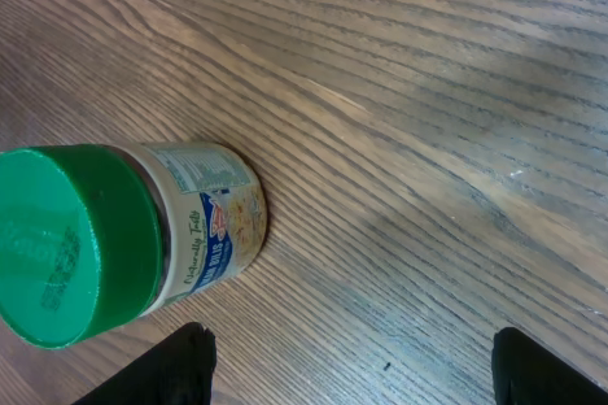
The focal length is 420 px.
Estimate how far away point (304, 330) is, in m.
0.198
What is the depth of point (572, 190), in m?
0.146
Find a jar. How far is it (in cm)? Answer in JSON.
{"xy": [93, 242], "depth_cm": 12.1}
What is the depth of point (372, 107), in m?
0.172
